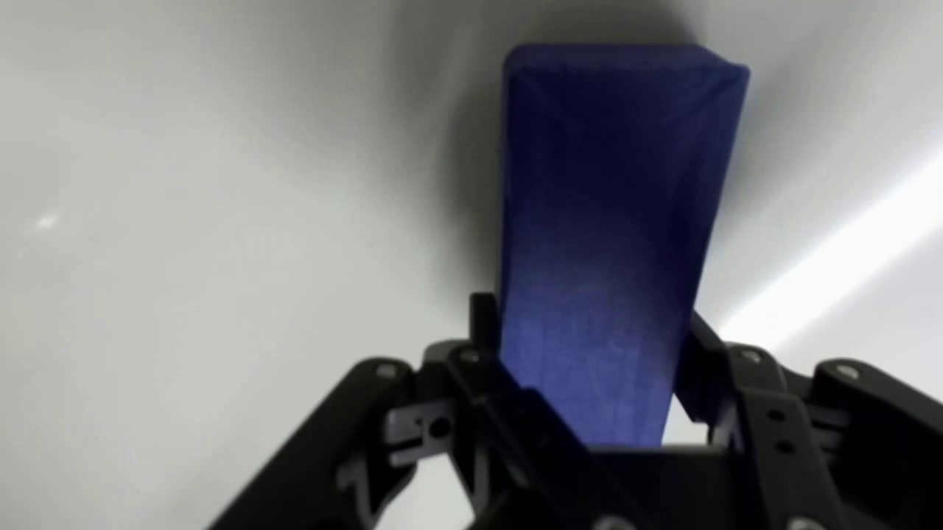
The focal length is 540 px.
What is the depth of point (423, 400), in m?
0.12
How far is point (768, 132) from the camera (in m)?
0.16
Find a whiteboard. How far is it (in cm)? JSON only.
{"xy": [222, 257], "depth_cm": 18.2}
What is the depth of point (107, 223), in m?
0.18
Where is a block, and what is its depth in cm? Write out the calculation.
Location: (611, 221)
Endpoints: (503, 242), (706, 247)
Span in the image = sqrt((706 - 503)^2 + (247 - 242)^2) = 203 px
Actual span: about 4.9 cm
Depth = focal length * actual span / span in the image = 540 * 4.9 / 203 = 13.0 cm
